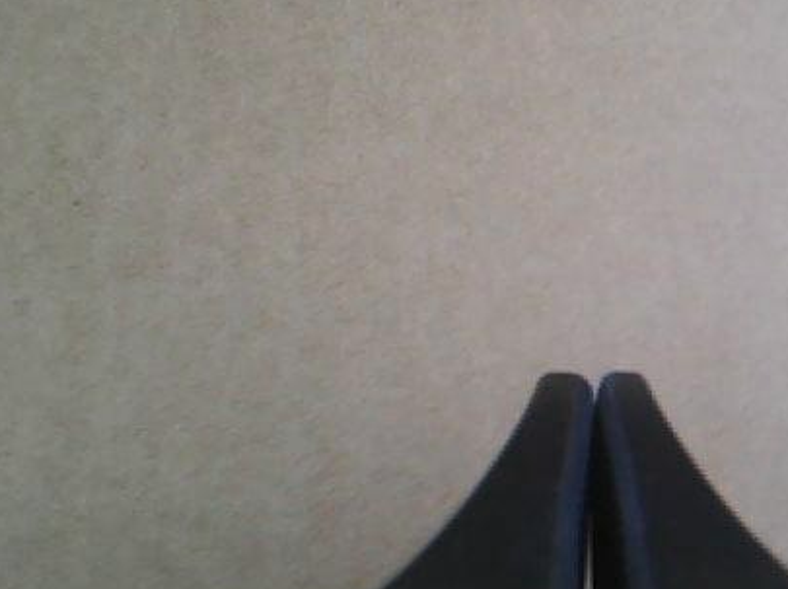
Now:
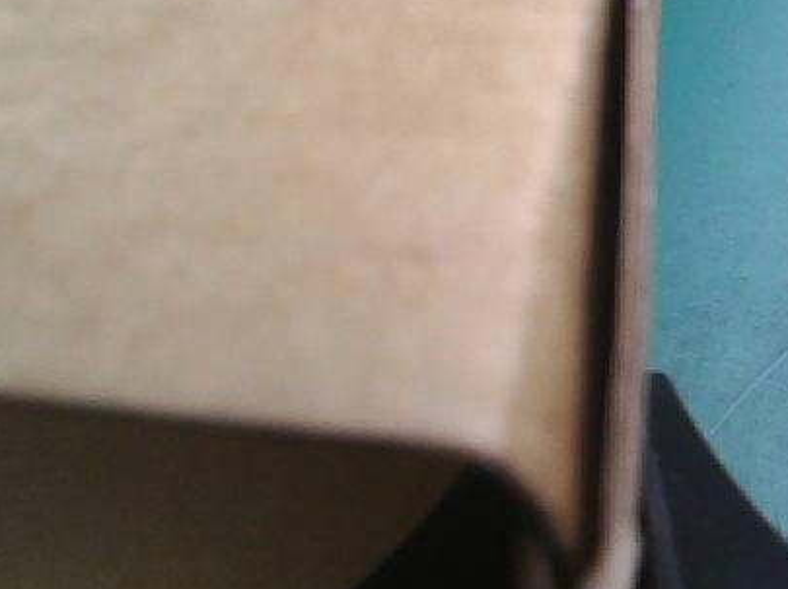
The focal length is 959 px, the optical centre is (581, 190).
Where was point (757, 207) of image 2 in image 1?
out of view
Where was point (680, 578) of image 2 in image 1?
on the gripper
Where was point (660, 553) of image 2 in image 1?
on the gripper
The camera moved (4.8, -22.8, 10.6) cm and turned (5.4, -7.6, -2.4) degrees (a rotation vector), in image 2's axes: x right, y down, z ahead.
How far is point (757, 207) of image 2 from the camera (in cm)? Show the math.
Match in image 1: out of view, so can't triangulate
Depth by eye ≈ 27.8 cm
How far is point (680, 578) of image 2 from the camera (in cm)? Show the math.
Match in image 1: it moves with the camera, so can't triangulate
Depth by eye ≈ 7.5 cm
